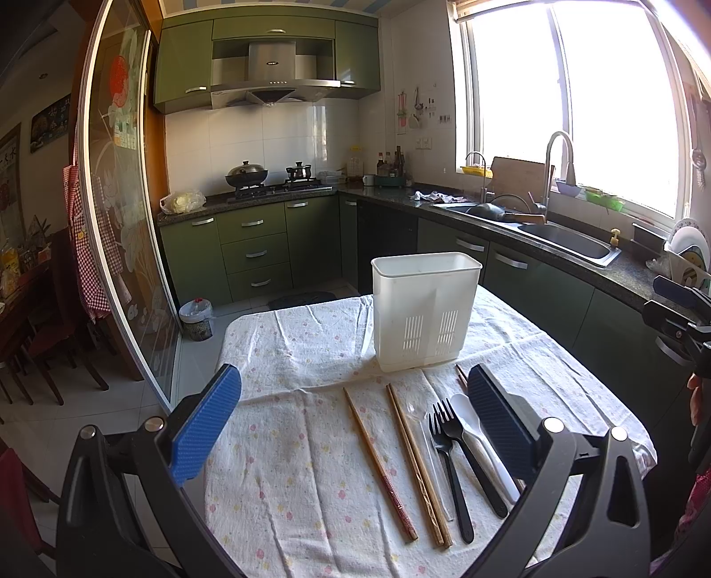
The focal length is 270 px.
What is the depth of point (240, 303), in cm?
193.4
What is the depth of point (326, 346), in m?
0.46
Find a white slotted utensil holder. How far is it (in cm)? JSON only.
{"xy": [425, 309], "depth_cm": 34.9}
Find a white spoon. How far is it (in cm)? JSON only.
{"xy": [478, 440], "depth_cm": 27.3}
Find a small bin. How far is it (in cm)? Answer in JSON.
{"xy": [196, 318], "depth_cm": 156.3}
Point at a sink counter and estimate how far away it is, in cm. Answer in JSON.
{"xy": [565, 240], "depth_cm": 90.2}
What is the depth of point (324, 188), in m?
1.88
